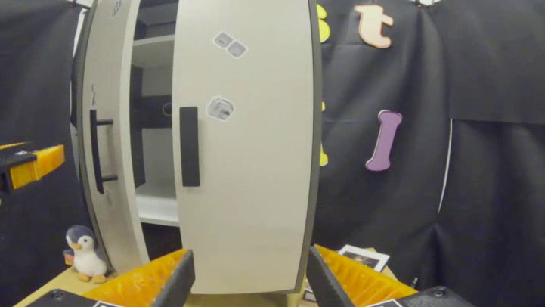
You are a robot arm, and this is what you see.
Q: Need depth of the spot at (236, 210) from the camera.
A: 45.1 centimeters
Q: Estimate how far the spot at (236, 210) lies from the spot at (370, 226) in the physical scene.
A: 89.7 centimeters
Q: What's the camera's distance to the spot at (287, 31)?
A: 40.7 centimeters
